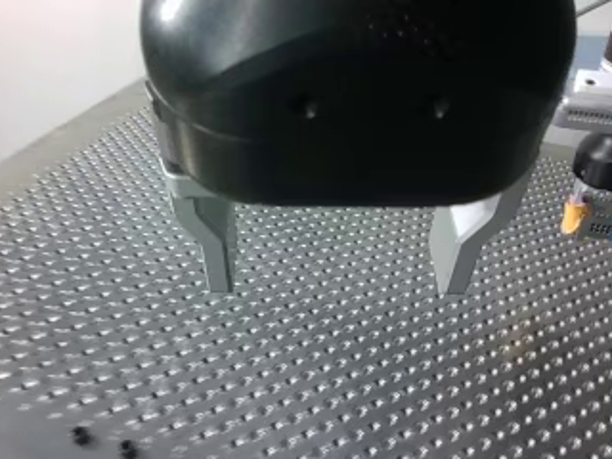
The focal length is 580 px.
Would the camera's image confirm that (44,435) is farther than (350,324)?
No

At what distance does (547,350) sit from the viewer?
1.501ft

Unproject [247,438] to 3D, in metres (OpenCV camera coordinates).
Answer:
(-0.036, 0.128, 0.352)

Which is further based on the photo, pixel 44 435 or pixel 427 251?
pixel 427 251

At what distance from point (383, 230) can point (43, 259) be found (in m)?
0.32

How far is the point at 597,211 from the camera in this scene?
0.51 meters

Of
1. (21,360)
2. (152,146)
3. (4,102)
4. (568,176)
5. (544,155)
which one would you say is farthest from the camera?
(4,102)

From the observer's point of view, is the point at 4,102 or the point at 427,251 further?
the point at 4,102

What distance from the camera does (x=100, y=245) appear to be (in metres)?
0.50

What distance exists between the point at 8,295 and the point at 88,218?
4.75 inches

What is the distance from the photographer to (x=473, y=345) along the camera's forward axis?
45.9cm

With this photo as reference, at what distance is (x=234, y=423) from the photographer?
362mm

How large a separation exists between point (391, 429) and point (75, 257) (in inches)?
11.51

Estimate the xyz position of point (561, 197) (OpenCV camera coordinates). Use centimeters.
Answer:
(30.5, -3.7, 70.5)

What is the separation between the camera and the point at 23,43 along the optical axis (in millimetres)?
1516

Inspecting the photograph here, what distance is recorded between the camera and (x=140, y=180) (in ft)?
2.00

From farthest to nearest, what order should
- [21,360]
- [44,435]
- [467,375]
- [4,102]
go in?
[4,102] → [467,375] → [21,360] → [44,435]

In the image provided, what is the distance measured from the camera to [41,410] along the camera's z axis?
0.35 metres

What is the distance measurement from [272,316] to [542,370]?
8.16 inches

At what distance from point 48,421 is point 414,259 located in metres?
0.34

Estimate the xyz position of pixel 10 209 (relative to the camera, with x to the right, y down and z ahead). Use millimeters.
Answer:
(-272, -18, 532)

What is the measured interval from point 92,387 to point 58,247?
0.544 feet

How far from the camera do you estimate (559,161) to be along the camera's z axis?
0.81 metres
